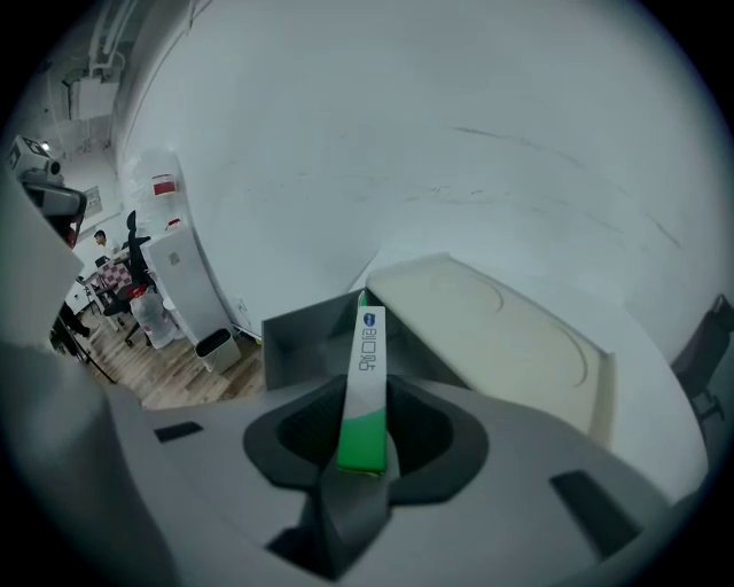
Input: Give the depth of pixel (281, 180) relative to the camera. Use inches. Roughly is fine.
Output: 16
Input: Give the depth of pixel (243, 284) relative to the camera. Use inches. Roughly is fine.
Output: 29
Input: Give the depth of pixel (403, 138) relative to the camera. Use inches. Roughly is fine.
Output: 11
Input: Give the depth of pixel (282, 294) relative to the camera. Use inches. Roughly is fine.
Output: 26
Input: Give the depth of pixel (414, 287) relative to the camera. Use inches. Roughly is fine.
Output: 6
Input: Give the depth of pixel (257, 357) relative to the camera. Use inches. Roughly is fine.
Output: 37
